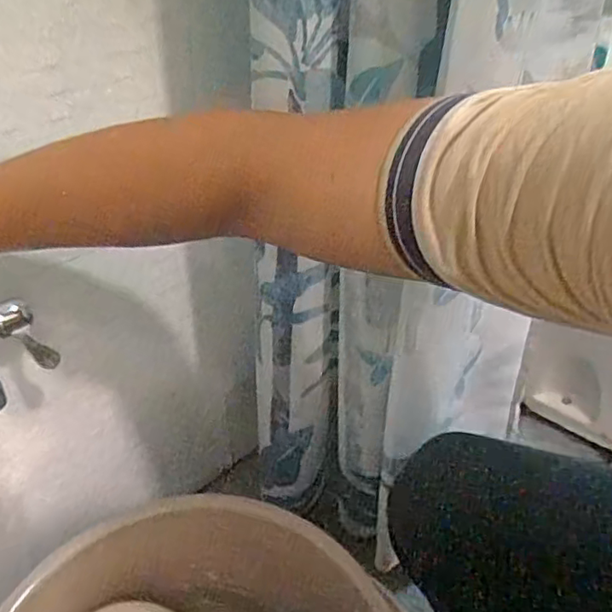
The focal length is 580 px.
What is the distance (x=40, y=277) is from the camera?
518 millimetres

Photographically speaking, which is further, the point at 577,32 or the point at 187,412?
the point at 187,412

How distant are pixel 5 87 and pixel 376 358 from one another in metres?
0.388

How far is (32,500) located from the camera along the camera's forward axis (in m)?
0.605

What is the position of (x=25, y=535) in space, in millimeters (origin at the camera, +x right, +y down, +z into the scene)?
(-308, 252, 619)

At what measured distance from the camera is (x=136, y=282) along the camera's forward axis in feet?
1.916

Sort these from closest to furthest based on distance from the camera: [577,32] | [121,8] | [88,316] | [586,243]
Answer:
[586,243]
[577,32]
[121,8]
[88,316]

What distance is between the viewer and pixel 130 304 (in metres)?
0.595

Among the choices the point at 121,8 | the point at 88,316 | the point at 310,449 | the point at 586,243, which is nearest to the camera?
the point at 586,243

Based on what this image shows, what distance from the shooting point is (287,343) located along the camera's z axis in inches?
21.28

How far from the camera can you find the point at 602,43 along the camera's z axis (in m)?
0.435

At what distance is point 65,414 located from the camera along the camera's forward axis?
0.592 meters

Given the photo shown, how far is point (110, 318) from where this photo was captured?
0.586 meters

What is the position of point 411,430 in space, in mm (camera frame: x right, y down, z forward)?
(101, 120, 580)

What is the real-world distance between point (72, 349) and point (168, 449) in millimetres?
207

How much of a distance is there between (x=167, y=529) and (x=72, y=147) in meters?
0.306

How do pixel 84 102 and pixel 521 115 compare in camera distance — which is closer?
pixel 521 115

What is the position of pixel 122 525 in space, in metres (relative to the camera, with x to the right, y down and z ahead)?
(-0.146, 0.174, 0.453)

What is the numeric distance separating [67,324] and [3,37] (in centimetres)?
26.6

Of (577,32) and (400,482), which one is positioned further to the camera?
(400,482)

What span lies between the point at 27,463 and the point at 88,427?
0.231ft

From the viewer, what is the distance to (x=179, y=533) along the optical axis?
46.6cm

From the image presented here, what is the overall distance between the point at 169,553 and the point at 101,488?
0.790 feet
